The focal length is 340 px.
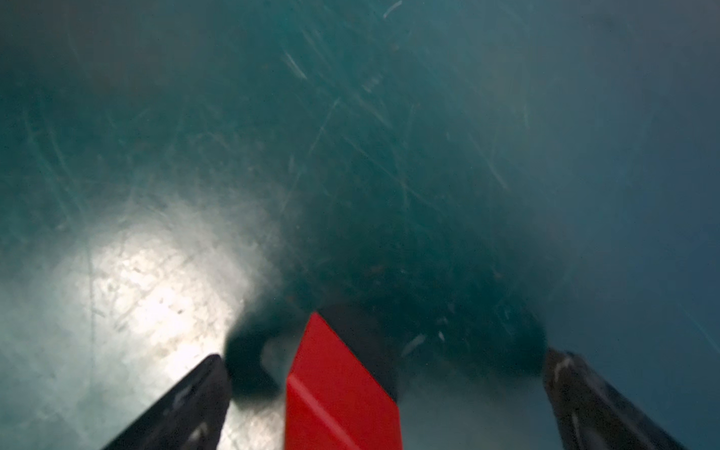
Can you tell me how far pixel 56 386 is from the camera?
0.104 metres

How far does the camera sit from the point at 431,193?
9.5 cm

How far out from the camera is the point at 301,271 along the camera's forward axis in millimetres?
99

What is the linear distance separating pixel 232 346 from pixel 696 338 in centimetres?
13.9

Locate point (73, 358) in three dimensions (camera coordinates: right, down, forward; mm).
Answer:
(-79, 34, 103)

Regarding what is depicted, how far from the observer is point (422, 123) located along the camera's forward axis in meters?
0.093

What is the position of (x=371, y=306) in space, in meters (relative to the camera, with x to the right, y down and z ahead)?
(0.004, 0.022, 0.100)

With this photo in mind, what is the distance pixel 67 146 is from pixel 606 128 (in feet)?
0.492

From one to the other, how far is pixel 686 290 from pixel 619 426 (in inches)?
2.15

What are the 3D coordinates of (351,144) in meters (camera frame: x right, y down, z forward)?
(-0.002, -0.021, 0.094)

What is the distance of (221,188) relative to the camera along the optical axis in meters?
0.096

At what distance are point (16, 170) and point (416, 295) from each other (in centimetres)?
11.3

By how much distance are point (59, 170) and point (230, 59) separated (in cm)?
5.4

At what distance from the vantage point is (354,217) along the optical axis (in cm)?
9.7

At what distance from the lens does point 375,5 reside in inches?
3.50

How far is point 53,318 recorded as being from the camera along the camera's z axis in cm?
10.1

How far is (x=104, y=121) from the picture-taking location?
0.094 meters

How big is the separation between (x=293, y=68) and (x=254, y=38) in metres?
0.013
